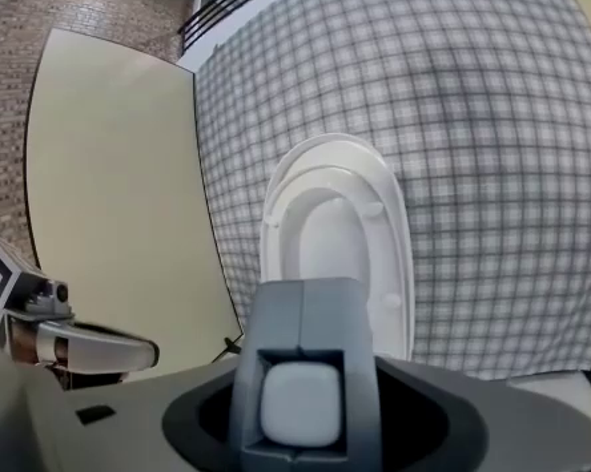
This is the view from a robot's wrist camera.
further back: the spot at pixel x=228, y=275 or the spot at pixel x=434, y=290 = spot at pixel x=228, y=275
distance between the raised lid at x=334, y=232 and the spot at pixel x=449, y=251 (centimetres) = 36.8
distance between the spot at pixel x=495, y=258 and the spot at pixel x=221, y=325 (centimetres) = 136.1
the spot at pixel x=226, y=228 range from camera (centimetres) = 107.8
